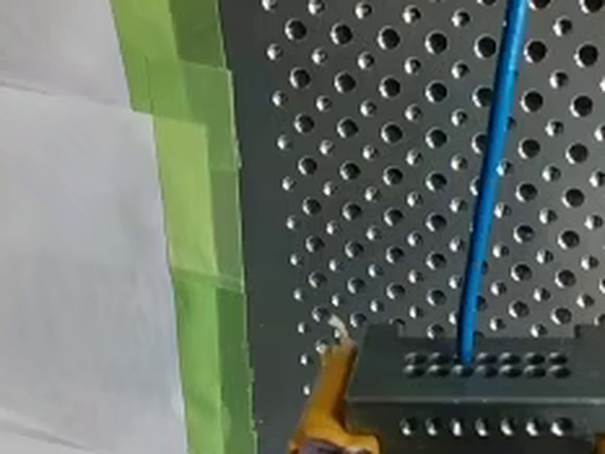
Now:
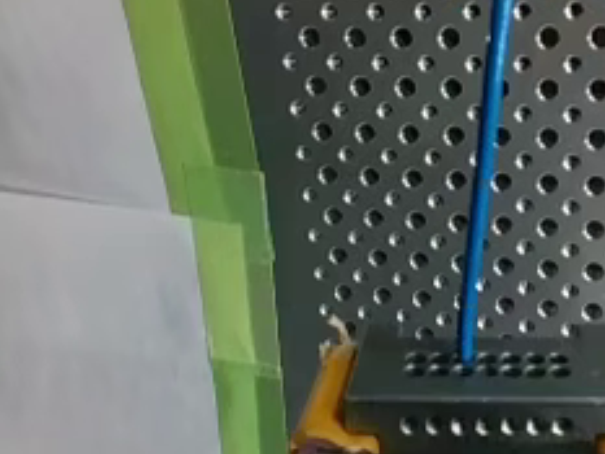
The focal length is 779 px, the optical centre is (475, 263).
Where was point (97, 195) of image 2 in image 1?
[53, 86]
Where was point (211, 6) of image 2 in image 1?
out of view
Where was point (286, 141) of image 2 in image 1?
[257, 38]
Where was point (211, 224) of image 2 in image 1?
[173, 123]
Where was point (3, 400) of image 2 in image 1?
out of view
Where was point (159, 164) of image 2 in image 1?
[120, 56]
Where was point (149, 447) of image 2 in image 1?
[105, 356]
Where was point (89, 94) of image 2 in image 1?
out of view
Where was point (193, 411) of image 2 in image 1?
[151, 321]
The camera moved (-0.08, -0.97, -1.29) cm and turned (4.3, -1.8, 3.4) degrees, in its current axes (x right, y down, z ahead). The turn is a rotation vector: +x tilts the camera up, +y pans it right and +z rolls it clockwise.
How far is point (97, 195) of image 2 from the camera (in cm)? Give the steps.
Same point in image 1: (53, 86)
Lens distortion: small
With the camera's turn undone = (53, 86) rotated by (-4.3, 1.8, -3.4) degrees = (82, 173)
Shift in y = 173 - 195 = -22 px
Pixels from centre = 173 - 263 = -90 px
Depth = (focal length · move down - pixels from centre · move ahead) / shift = (779 · (-0.97) - (-90) · (-1.29)) / (-22) = (-755.63 - 116.1) / (-22) = -871.73 / (-22) = 39.6 cm
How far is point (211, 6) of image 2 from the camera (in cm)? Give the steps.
Same point in image 1: out of view, so can't triangulate
Depth by eye ≈ 33.1 cm
